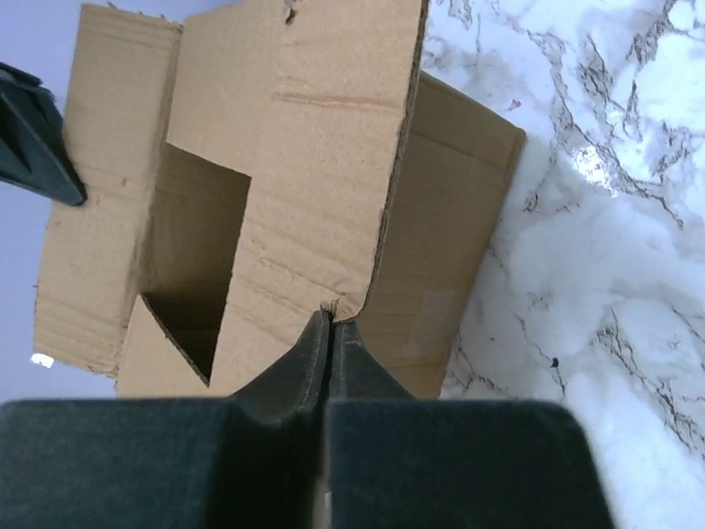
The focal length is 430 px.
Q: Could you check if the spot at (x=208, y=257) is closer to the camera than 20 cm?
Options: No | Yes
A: No
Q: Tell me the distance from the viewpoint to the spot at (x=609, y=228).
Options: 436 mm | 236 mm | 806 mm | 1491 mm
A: 236 mm
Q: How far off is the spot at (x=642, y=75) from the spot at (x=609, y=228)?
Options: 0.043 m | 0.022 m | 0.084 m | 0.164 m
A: 0.084 m
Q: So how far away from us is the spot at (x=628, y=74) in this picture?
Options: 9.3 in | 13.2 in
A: 9.3 in
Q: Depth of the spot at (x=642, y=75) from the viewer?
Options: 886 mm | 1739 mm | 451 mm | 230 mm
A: 230 mm
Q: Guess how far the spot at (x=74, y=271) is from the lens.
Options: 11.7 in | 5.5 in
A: 11.7 in
